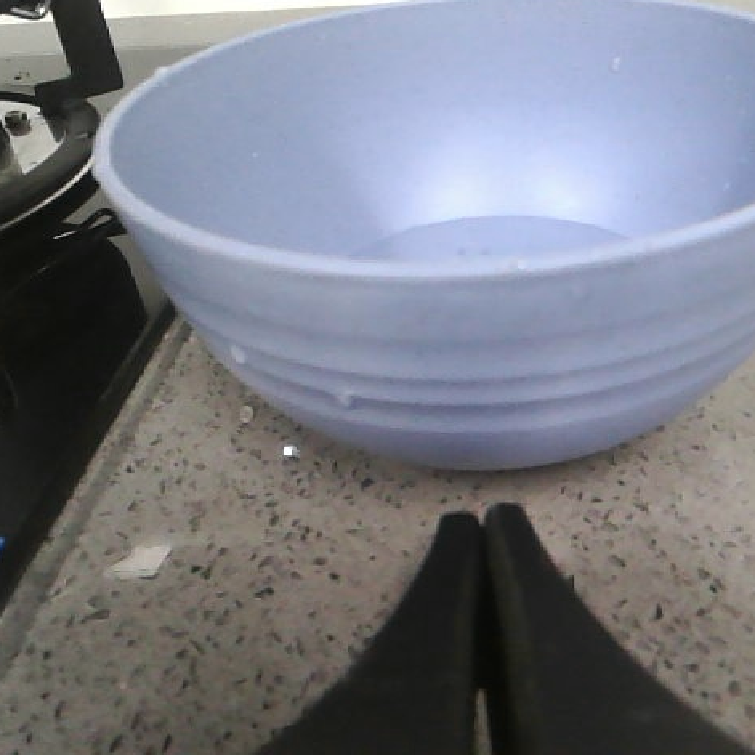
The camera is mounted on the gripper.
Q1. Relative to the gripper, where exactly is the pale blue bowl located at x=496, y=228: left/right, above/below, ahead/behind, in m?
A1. Right: 0.005 m; up: 0.023 m; forward: 0.138 m.

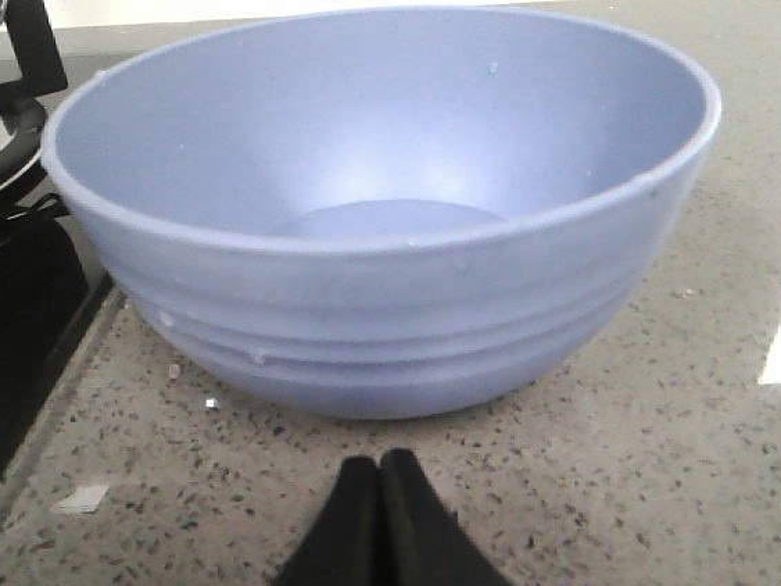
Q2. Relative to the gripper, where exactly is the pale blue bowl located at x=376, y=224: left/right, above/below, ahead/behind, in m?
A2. Left: 0.000 m; up: 0.019 m; forward: 0.131 m.

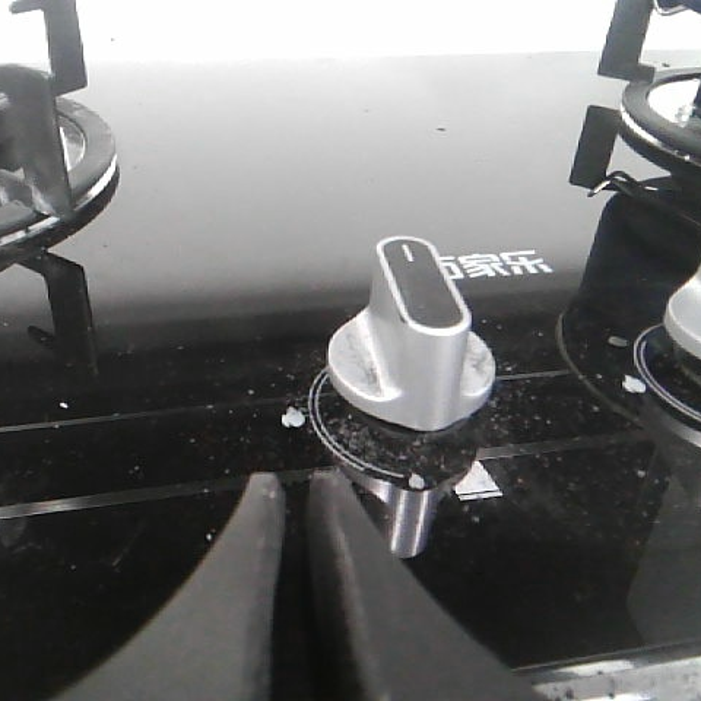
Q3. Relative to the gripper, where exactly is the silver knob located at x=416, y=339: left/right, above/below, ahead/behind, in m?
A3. Right: 0.028 m; up: 0.011 m; forward: 0.052 m.

